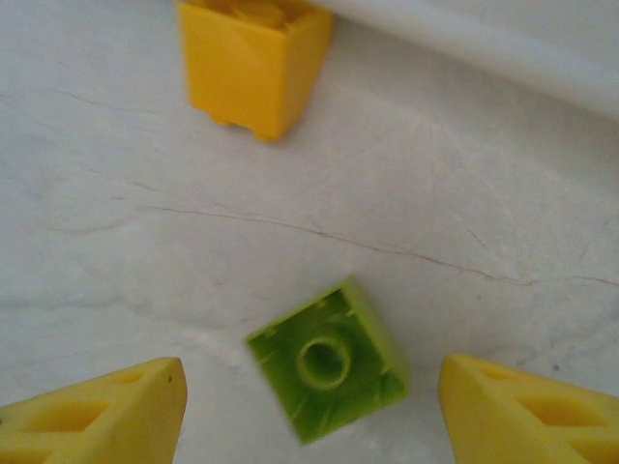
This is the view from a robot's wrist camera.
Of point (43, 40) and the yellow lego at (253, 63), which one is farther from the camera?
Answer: Point (43, 40) is the farther one.
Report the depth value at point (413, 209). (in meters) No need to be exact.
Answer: Maybe 0.11 meters.
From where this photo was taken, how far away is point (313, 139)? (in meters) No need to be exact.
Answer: Estimated at 0.12 meters.
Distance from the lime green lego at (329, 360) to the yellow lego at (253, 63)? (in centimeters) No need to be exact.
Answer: Just about 8 centimeters.
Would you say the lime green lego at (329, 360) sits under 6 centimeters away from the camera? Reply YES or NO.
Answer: NO
